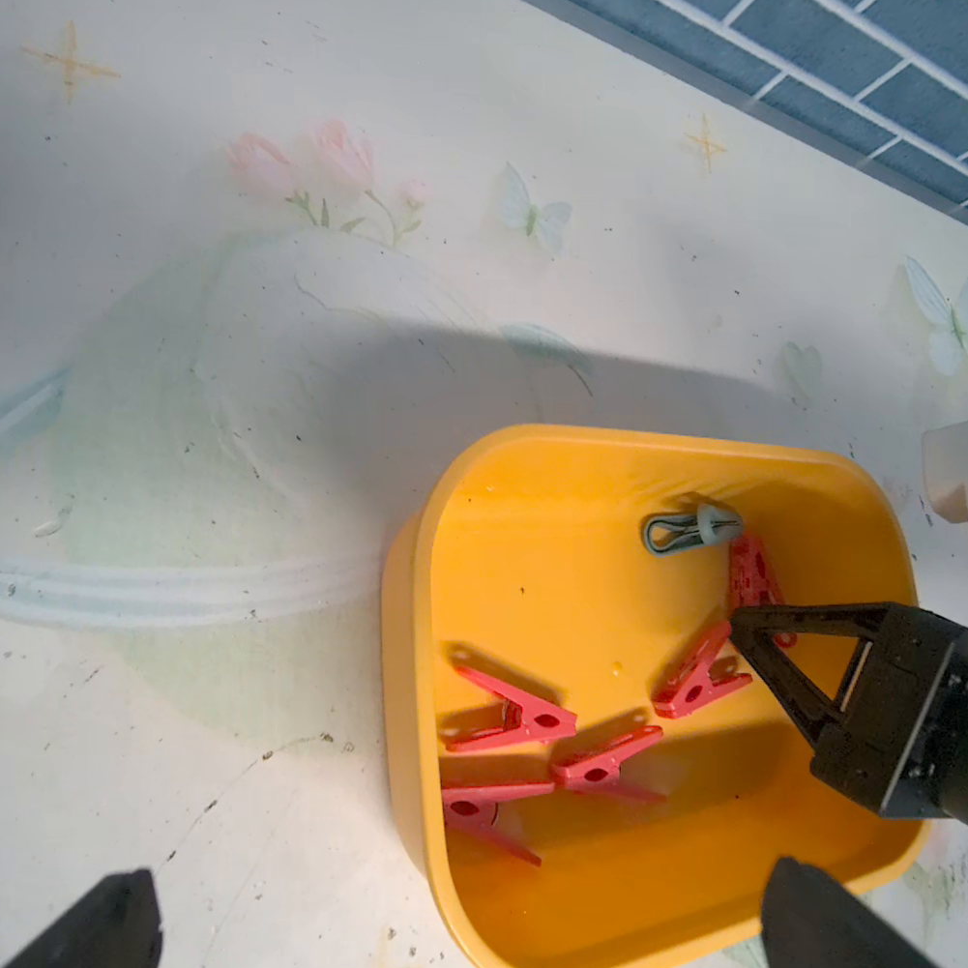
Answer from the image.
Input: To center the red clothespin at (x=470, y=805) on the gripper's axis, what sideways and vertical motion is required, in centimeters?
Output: Right by 0.4 centimeters / down by 11.6 centimeters
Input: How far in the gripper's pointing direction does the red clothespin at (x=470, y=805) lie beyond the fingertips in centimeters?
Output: 10.7 centimeters
